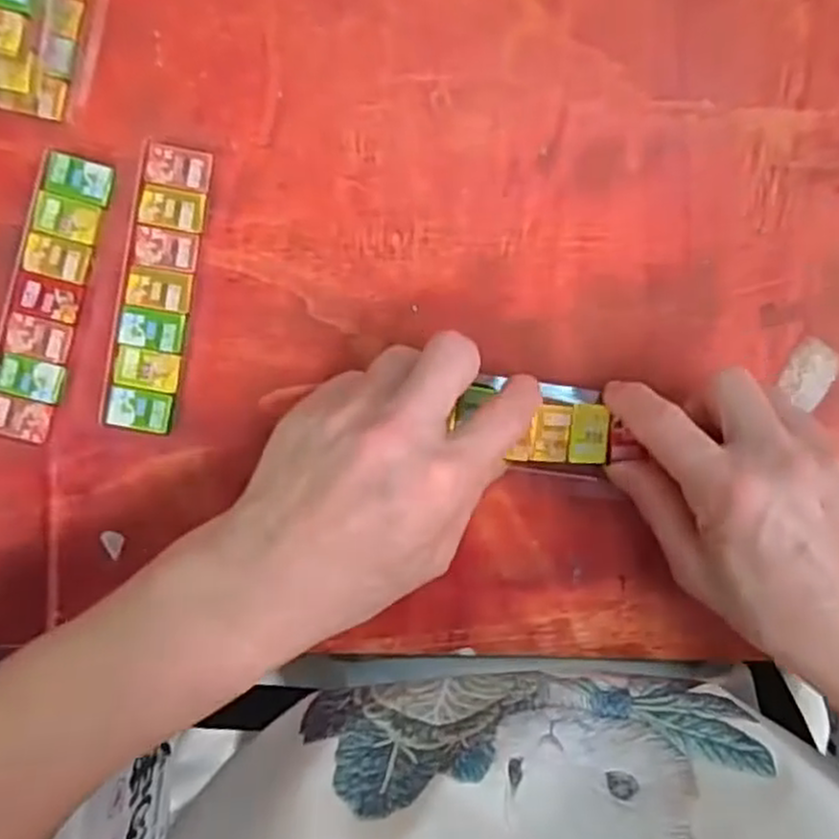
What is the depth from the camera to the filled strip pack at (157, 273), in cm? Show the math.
Edge pixels: (181, 146), (132, 431)
Physical span parallel to the image plane ≈ 12.2 cm
Span in the image = √((181 − 132)² + (431 − 146)²) = 289 px
Focal length ≈ 760 px
Distance = focal length × physical span ÷ span in the image = 760 × 12.2 ÷ 289 = 32.1 cm
